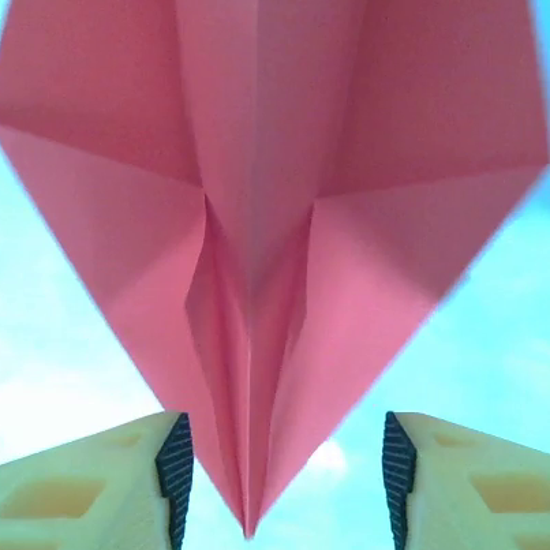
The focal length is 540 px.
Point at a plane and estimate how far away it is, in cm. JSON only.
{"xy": [258, 175], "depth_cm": 11.0}
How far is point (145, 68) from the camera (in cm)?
10.8
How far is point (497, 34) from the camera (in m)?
0.103
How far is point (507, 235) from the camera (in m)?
0.139
